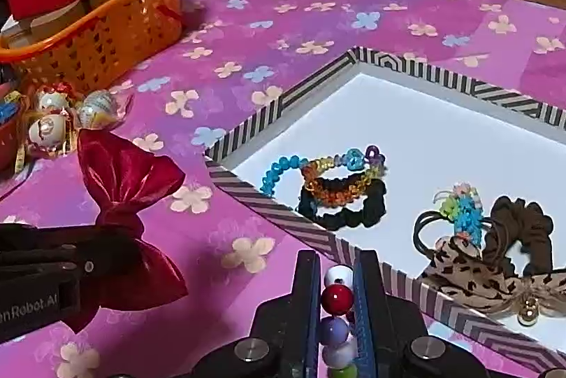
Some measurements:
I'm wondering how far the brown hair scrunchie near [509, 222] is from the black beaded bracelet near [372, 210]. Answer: 10.5 centimetres
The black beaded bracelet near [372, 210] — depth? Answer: 33.0 centimetres
